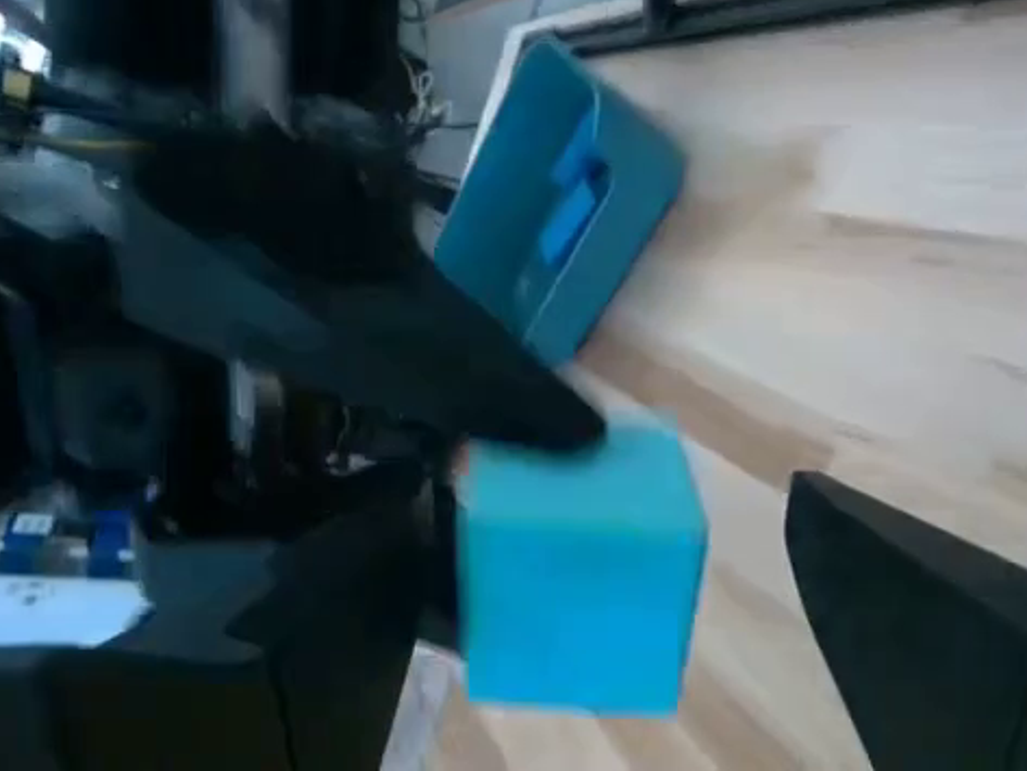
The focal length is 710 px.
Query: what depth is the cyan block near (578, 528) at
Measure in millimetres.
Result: 86 mm.
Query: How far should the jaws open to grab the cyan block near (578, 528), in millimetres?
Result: 30 mm.
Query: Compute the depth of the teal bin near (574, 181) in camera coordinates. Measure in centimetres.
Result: 49.8 cm.
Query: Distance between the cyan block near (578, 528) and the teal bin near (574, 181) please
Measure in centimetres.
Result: 44.4 cm.
